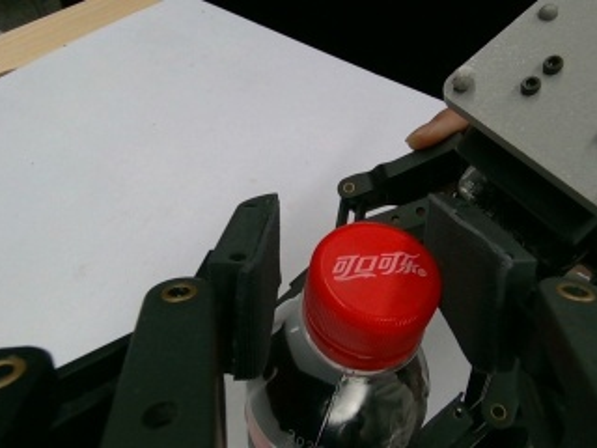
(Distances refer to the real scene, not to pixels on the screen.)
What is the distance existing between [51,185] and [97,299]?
115 millimetres

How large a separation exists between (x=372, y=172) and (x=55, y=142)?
31.1cm

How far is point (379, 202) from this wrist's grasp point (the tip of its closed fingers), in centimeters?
6.6

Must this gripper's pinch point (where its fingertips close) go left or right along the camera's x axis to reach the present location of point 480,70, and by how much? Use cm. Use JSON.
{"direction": "right", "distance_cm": 3.4}

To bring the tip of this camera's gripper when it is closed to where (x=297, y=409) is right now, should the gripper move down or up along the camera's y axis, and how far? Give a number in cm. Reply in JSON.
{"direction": "down", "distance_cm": 3.9}

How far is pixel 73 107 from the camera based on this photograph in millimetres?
390

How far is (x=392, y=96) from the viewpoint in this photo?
0.485m

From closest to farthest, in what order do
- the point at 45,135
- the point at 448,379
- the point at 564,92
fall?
1. the point at 564,92
2. the point at 448,379
3. the point at 45,135

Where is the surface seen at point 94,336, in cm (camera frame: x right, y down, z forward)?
(-13.0, 7.2, 26.6)

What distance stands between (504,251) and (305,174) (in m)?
0.312

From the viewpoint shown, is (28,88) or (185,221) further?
(28,88)

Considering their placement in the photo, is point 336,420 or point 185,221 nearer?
point 336,420

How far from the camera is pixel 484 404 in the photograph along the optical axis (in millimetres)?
129

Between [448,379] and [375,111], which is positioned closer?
[448,379]

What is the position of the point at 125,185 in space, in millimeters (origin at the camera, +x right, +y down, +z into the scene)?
(-143, -32, 344)

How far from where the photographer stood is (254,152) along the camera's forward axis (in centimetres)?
38.9

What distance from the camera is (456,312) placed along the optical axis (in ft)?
0.292

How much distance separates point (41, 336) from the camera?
0.860 feet

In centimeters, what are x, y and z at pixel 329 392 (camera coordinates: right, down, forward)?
(0.8, 4.0, 9.6)

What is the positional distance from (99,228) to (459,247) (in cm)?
29.5

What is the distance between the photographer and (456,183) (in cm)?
16.6

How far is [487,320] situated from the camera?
7.8 cm

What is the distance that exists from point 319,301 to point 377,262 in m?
0.016

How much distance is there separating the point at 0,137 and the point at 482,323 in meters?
0.411

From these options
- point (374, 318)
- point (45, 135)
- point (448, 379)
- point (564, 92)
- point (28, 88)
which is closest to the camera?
point (374, 318)

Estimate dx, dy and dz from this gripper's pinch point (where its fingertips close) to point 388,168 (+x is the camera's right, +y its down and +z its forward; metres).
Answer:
(0.020, -0.030, 0.056)

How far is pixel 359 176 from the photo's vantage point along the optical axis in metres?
0.173
